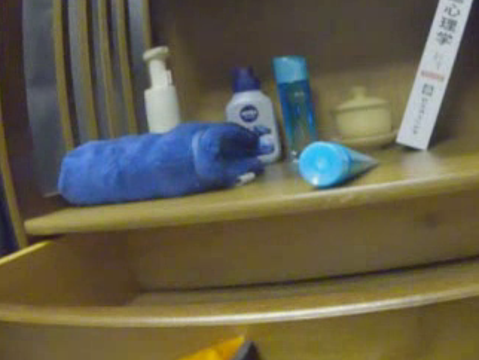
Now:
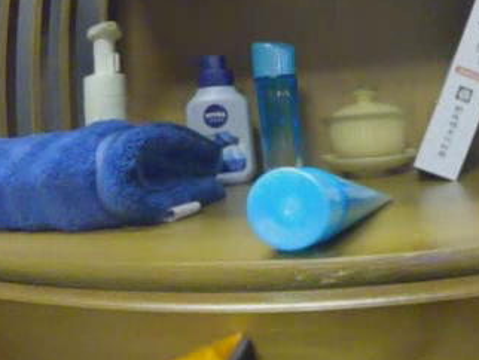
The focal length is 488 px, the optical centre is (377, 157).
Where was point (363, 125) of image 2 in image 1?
[360, 114]
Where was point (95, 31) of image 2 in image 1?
[151, 54]
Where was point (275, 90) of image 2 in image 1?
[293, 91]
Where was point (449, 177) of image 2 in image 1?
[421, 148]
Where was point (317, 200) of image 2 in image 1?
[336, 160]
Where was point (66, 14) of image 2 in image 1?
[121, 39]
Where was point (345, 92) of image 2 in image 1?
[345, 90]
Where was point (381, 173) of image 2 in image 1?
[375, 147]
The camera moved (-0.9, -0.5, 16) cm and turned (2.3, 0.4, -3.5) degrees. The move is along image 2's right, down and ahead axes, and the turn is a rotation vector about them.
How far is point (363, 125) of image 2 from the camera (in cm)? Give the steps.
Same point in image 1: (360, 114)
Lens distortion: too large to triangulate
Estimated depth ≈ 41.9 cm
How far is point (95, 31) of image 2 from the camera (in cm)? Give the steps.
Same point in image 1: (151, 54)
Lens distortion: too large to triangulate
Estimated depth ≈ 40.3 cm
